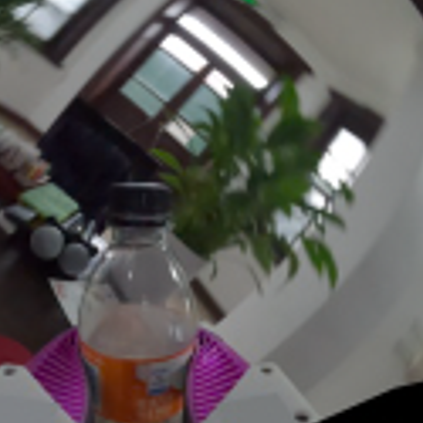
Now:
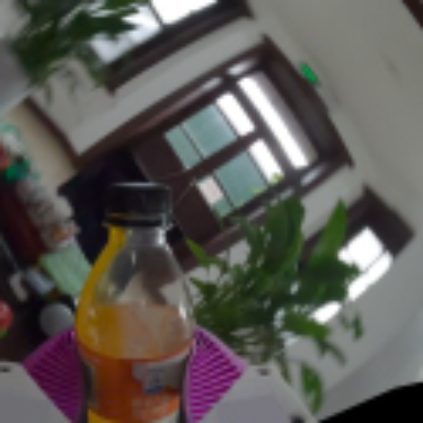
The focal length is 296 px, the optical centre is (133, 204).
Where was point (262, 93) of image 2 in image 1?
[204, 26]
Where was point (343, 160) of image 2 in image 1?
[301, 70]
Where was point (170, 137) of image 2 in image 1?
[127, 91]
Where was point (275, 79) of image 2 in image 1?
[214, 10]
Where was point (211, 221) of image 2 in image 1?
[189, 158]
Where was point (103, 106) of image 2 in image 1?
[54, 80]
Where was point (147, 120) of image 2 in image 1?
[100, 81]
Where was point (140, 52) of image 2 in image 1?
[77, 20]
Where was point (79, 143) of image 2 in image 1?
[42, 123]
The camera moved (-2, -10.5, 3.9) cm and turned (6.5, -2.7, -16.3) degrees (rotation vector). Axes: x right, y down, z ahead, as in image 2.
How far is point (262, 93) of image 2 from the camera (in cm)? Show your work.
Match in image 1: (204, 26)
Lens distortion: too large to triangulate
Depth ≈ 302.7 cm
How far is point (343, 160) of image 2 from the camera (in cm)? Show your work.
Match in image 1: (301, 70)
Lens distortion: too large to triangulate
Depth ≈ 260.4 cm
